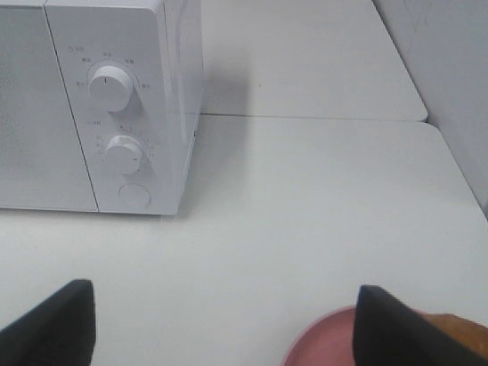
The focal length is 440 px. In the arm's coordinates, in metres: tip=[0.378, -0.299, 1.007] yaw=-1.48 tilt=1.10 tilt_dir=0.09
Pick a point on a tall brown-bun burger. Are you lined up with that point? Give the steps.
Tall brown-bun burger: pixel (477, 342)
Going straight down, the gripper lands: below the image
Error right in the image ≈ 0.175 m
Error up in the image ≈ 0.072 m
Image right, in the arm's axes = (cos(yaw), sin(yaw)) = (cos(-1.48), sin(-1.48)) = (0.091, -0.996)
Image up, in the arm's axes = (-sin(yaw), cos(yaw)) = (0.996, 0.091)
Move = error right × image right + error up × image up = 0.175 × (0.091, -0.996) + 0.072 × (0.996, 0.091) = (0.088, -0.168) m
New position = tip + move = (0.378, -0.299) + (0.088, -0.168) = (0.466, -0.467) m
Distance to move = √(0.088² + (-0.168)²) = 0.190 m
Lined up (within 0.02 m)? 0.190 ≥ 0.02, so no
